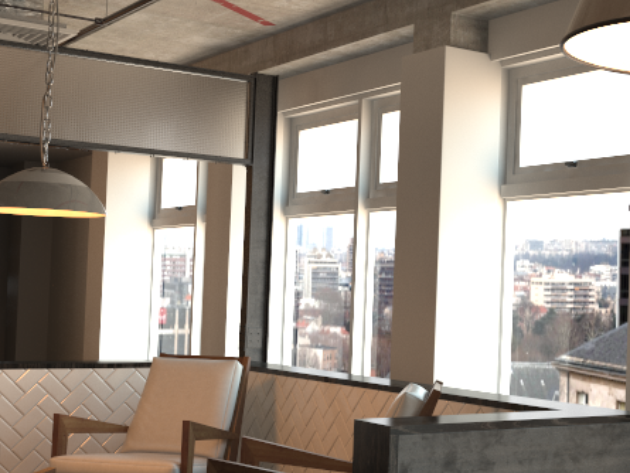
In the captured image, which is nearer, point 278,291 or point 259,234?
point 259,234

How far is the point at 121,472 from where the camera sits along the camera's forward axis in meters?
5.72

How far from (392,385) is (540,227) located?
4.95ft

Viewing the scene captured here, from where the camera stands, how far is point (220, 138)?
26.9 feet

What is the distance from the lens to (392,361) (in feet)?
22.7

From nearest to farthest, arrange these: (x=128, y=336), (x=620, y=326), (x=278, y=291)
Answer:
(x=620, y=326) < (x=278, y=291) < (x=128, y=336)

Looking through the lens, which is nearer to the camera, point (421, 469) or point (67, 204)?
point (421, 469)

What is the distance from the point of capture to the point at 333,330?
8.60m

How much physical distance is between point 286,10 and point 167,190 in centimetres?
404

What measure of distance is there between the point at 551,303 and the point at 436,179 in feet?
3.13

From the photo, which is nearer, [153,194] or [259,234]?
[259,234]

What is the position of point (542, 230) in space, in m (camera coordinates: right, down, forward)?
(1.28, -0.04, 6.53)

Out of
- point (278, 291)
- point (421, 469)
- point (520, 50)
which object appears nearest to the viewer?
point (421, 469)

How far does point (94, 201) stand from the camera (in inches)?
202

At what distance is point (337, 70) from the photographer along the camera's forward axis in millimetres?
8402

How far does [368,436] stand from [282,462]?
1162 millimetres

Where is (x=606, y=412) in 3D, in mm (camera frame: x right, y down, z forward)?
(1119, 678, 4395)

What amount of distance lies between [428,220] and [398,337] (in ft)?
2.39

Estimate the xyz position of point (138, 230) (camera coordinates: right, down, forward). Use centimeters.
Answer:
(-161, -5, 1167)

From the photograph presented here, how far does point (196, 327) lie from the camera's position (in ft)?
34.9

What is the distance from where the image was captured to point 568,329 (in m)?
6.28

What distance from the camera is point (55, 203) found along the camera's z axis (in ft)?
16.4

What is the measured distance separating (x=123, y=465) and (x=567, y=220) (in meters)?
2.60
